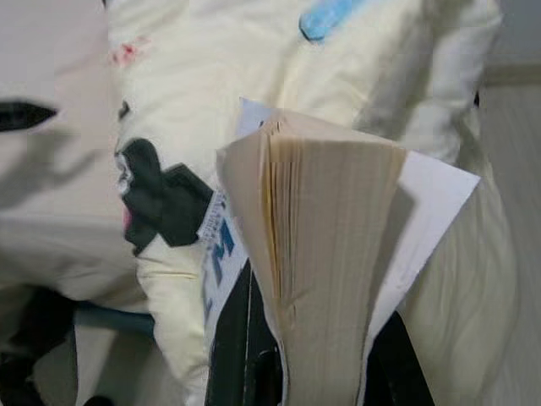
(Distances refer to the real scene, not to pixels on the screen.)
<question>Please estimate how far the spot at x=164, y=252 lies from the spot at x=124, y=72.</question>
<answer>239 millimeters</answer>
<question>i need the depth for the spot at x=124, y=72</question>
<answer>380 millimeters</answer>
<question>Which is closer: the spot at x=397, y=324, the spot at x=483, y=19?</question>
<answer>the spot at x=397, y=324</answer>
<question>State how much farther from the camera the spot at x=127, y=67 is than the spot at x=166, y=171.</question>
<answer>130 millimeters</answer>
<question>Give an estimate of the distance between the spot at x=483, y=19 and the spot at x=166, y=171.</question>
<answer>244 millimeters</answer>
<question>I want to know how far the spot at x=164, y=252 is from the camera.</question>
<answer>250 millimeters</answer>
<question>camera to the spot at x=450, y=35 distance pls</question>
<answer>225 millimeters</answer>
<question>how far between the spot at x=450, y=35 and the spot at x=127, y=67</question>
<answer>327 millimeters</answer>
